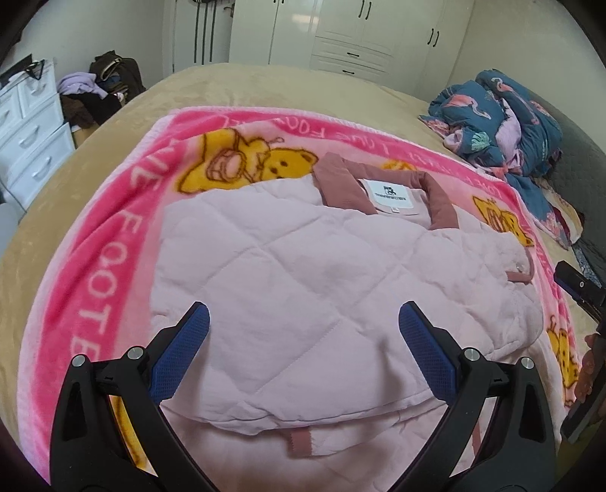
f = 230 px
If I'm looking through this camera, how far away is the surface at (438, 91)?
Options: 196 cm | 293 cm
196 cm
If I'm looking through this camera, how far away is the surface at (122, 139)?
Options: 18 cm | 9 cm | 4 cm | 37 cm
37 cm
If I'm looking through this camera, how far away is the surface at (277, 402)?
Options: 11 cm | 7 cm | 17 cm
11 cm
If I'm looking through this camera, how far away is the surface at (478, 206)?
Options: 43 cm | 69 cm
43 cm
If I'm looking through this camera, how far away is the surface at (319, 233)?
Options: 19 cm | 13 cm
19 cm
If I'm looking through this camera, how far away is the surface at (405, 115)?
Options: 355 cm | 85 cm | 137 cm | 220 cm
85 cm
Report the point-to-point distance between the surface at (405, 115) and the surface at (277, 402).
Options: 109 cm | 162 cm | 73 cm | 49 cm
109 cm
